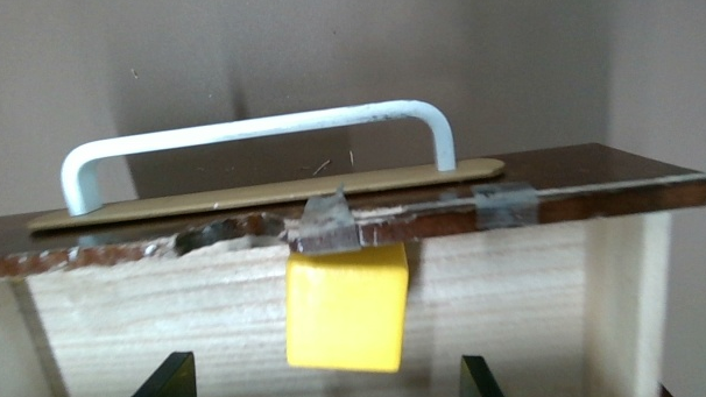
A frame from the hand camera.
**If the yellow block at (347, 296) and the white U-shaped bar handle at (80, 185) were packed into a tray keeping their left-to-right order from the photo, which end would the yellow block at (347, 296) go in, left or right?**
right

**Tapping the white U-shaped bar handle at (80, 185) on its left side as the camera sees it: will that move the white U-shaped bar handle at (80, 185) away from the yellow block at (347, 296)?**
no

